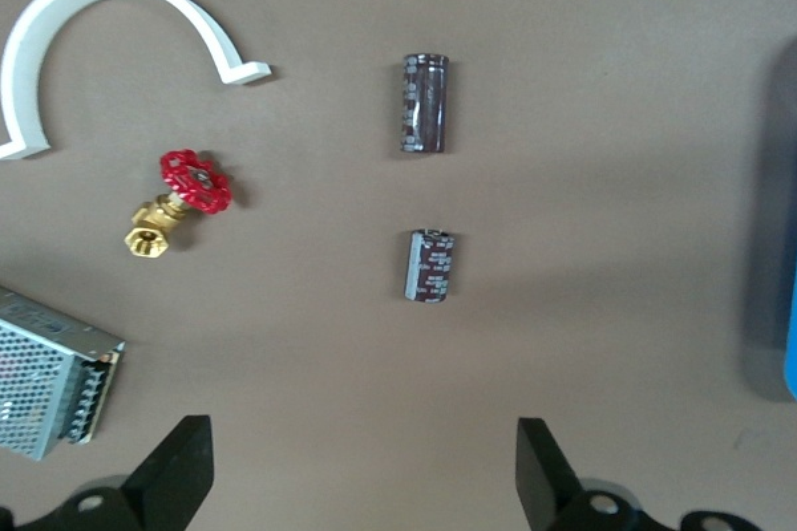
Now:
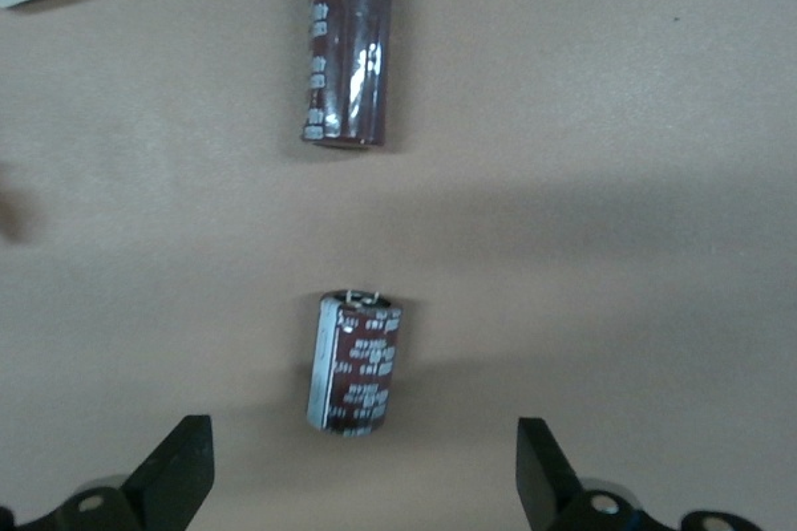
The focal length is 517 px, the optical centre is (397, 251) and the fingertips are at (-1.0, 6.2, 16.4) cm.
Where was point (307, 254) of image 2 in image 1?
[401, 210]
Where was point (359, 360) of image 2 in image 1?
[433, 263]
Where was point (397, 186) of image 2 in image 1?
[451, 171]
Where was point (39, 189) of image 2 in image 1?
[257, 178]
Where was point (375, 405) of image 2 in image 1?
[441, 287]
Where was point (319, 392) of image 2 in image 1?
[412, 280]
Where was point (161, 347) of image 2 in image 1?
[323, 260]
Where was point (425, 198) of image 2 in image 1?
[466, 177]
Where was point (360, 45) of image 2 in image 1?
[432, 103]
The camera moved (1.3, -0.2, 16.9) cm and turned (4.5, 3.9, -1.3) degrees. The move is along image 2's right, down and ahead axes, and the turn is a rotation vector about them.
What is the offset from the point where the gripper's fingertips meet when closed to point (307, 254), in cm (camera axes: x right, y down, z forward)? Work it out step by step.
Match in image 1: (401, 210)
Lens distortion: small
Corrected for the turn = (401, 210) rotated by (-4.5, -3.9, 1.3) degrees = (366, 250)
Parallax in x = 366 - 307 = 59 px
Pixels from centre = 366 - 397 = -31 px
Depth = (focal length * move right - pixels from centre * move ahead) / parallax = (517 * 1.3 - (-31) * 16.9) / 59 = (672.1 - (-523.9)) / 59 = 1196 / 59 = 20.3 cm
Right of the camera = (x - centre x) * depth / focal length = (307 - 397) * 20.3 / 517 = -3.5 cm
Down from the camera = (y - centre y) * depth / focal length = (254 - 251) * 20.3 / 517 = 0.1 cm
From the fingertips = (right, down, depth) - fingertips = (-3.5, 0.1, 20.3) - (-1.0, 6.2, 16.4) = (-2.5, -6.1, 3.9) cm
Would closing now pinch that exact spot? no
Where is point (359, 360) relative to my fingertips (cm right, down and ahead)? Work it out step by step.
Match in image 1: (433, 263)
Lens distortion: small
Corrected for the turn = (433, 263) rotated by (-4.5, -3.9, 1.3) degrees = (397, 304)
Parallax in y = 304 - 360 = -56 px
Pixels from centre = 304 - 251 = 53 px
Depth = (focal length * move down - pixels from centre * move ahead) / parallax = (517 * (-0.2) - 53 * 16.9) / (-56) = (-103.4 - 895.7) / (-56) = -999.1 / (-56) = 17.8 cm
Right of the camera = (x - centre x) * depth / focal length = (359 - 397) * 17.8 / 517 = -1.3 cm
Down from the camera = (y - centre y) * depth / focal length = (360 - 251) * 17.8 / 517 = 3.8 cm
From the fingertips = (right, down, depth) - fingertips = (-1.3, 3.8, 17.8) - (-1.0, 6.2, 16.4) = (-0.3, -2.4, 1.4) cm
Would closing now pinch that exact spot? no
